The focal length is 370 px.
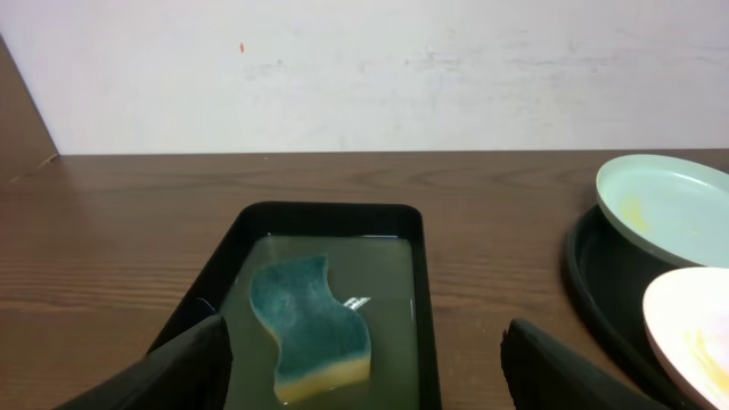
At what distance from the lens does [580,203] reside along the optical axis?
461 millimetres

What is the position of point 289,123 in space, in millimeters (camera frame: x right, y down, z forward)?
(-122, -129, 579)

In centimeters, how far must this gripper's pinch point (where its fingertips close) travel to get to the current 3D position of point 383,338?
20.7

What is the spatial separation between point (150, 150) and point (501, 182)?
0.563m

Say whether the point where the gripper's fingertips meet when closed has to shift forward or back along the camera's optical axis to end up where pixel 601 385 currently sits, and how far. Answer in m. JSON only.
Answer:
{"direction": "back", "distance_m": 0.034}

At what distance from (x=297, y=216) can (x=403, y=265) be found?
0.411ft

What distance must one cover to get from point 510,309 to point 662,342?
0.104 meters

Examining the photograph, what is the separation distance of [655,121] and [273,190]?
58.5 centimetres

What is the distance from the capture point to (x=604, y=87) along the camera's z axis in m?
0.537

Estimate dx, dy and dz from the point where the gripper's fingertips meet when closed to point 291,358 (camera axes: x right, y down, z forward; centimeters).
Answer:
(-5.0, 6.8, 15.1)

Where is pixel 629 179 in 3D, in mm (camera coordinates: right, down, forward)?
(308, -31, 431)

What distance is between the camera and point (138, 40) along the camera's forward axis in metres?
0.522

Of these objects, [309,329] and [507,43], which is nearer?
[309,329]

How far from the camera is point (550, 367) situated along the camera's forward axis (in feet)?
0.238

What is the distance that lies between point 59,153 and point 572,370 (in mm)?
804

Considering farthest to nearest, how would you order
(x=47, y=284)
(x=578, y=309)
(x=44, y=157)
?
(x=44, y=157) → (x=47, y=284) → (x=578, y=309)

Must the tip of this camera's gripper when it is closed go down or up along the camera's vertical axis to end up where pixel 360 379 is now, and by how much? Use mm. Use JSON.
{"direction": "down", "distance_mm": 88}

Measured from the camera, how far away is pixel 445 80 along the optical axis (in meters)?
0.535

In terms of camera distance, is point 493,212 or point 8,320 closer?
point 8,320

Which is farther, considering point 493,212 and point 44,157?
point 44,157

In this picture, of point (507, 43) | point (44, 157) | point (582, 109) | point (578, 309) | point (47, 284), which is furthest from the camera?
point (44, 157)

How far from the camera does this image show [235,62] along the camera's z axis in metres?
0.531

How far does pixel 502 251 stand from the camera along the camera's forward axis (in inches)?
15.13

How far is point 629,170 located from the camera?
440mm

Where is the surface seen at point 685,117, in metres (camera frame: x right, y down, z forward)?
(0.486, -0.135, 0.560)

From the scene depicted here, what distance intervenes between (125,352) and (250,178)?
0.296 m

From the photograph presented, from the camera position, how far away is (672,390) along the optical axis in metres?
0.237
